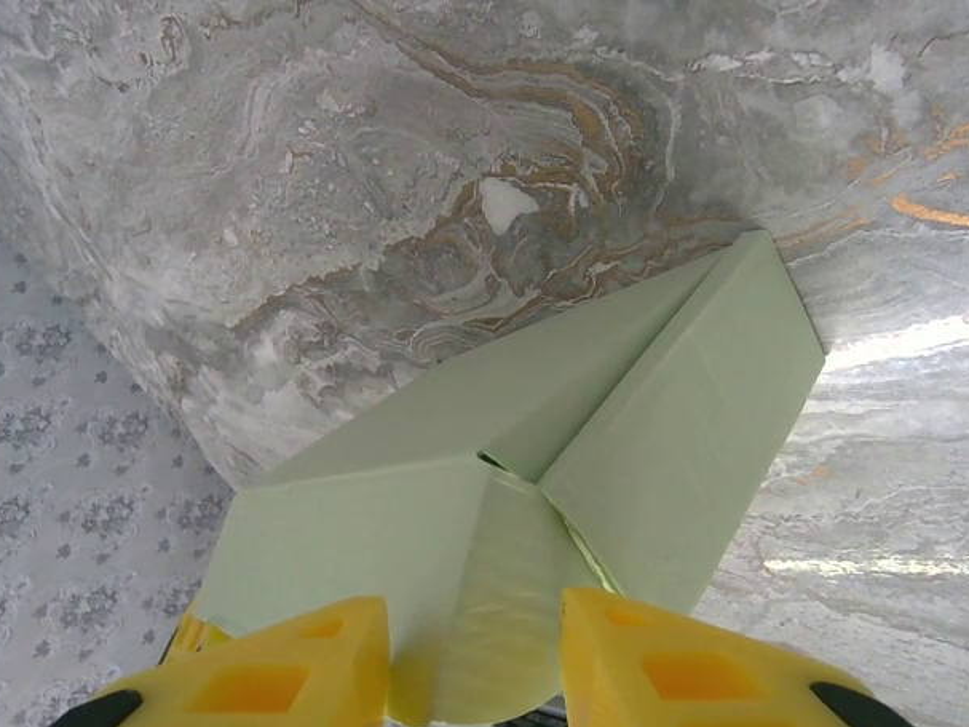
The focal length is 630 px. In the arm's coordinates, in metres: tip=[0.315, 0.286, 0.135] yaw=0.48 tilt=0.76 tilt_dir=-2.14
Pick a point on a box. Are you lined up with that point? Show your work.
Box: pixel (417, 464)
Where the gripper would land if it went straight down: (473, 620)
Offset right in the image: about -0.025 m
Offset up in the image: about 0.001 m
Image right, in the arm's axes = (cos(yaw), sin(yaw)) = (cos(0.48), sin(0.48)) = (0.887, 0.462)
Image up, in the arm's axes = (-sin(yaw), cos(yaw)) = (-0.462, 0.887)
Move = offset right * image right + offset up * image up = -0.025 * (0.887, 0.462) + 0.001 * (-0.462, 0.887) = (-0.023, -0.011) m
Goal = tip + move = (0.315, 0.286) + (-0.023, -0.011) = (0.292, 0.275) m
Distance to move = sqrt((-0.023)^2 + (-0.011)^2) = 0.025 m
Lined up (within 0.02 m)? 0.025 >= 0.02, so no
